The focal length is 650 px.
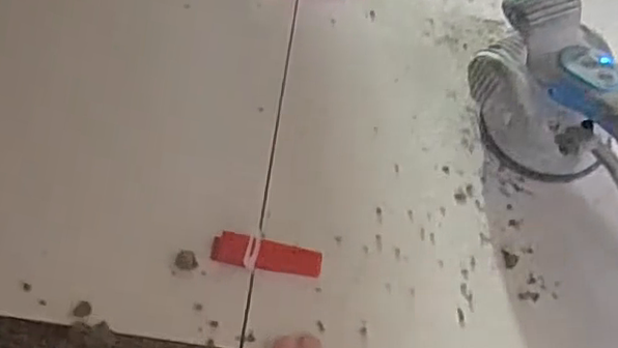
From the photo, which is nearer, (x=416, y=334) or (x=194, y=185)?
(x=416, y=334)

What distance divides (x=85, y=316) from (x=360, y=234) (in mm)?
222

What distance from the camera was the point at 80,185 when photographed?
54.9 centimetres

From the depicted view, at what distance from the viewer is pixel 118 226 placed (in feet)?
1.742

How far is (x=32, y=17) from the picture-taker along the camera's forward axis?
2.120ft

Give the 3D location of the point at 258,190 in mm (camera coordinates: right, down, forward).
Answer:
(-43, 14, 555)

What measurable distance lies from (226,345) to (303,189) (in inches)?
5.69

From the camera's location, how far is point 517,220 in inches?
21.87

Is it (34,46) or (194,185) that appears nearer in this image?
(194,185)

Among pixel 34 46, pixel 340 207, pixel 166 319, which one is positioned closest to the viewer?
pixel 166 319

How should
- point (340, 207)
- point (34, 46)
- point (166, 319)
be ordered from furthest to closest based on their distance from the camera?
point (34, 46) → point (340, 207) → point (166, 319)

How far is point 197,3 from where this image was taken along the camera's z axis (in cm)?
67.5

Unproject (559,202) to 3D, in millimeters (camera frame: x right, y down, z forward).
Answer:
(210, 24, 562)

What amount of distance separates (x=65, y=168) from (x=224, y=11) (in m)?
0.232

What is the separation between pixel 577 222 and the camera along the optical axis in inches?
21.77

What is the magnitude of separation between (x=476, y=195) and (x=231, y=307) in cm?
22.8

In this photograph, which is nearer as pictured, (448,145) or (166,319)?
(166,319)

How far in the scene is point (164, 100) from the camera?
0.608 meters

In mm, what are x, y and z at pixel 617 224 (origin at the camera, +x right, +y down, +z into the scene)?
(251, 41, 548)

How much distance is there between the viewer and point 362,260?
52.5 cm

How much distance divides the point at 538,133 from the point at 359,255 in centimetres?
17.8

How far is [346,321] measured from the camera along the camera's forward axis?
1.623 ft

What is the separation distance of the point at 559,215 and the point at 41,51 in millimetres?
498
